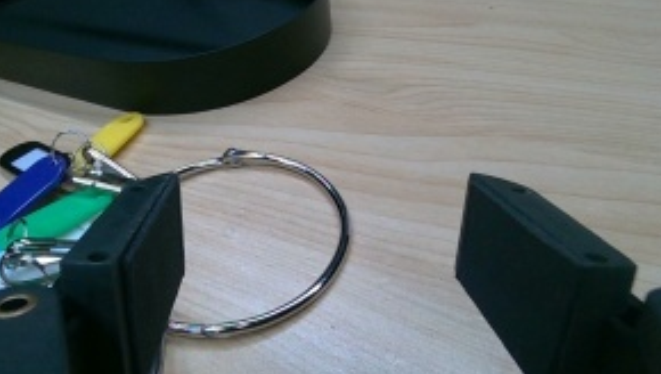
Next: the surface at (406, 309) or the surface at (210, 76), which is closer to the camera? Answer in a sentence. In the depth comparison of the surface at (406, 309) and the surface at (210, 76), the closer one is the surface at (406, 309).
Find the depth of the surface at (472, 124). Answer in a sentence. The estimated depth of the surface at (472, 124) from the camera is 8.6 inches.
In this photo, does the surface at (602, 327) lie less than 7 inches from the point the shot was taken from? Yes
